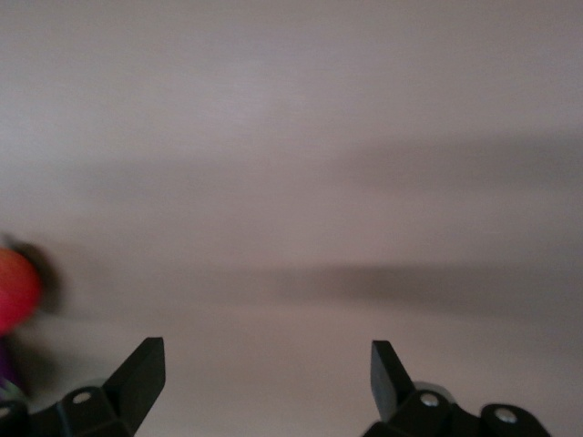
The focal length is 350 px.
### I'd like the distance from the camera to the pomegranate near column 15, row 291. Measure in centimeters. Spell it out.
Twenty-nine centimetres.

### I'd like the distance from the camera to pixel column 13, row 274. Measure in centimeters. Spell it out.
Thirty centimetres.

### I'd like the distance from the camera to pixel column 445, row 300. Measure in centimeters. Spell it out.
Twenty-three centimetres.

